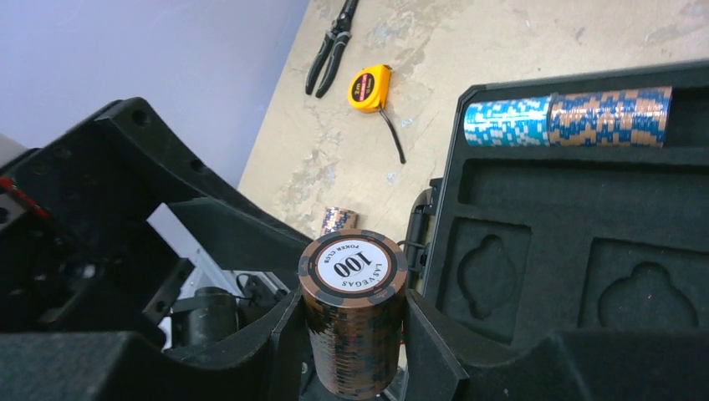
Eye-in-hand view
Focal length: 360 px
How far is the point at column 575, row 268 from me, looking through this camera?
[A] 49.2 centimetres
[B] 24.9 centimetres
B
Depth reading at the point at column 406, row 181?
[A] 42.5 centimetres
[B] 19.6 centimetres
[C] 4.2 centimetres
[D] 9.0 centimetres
A
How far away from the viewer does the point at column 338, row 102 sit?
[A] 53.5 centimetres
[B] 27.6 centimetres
A
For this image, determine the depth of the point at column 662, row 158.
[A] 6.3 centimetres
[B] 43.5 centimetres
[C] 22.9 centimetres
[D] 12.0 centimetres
C
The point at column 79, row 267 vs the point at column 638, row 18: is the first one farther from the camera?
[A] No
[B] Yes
A
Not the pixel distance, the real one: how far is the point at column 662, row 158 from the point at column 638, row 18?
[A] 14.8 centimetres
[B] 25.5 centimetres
A
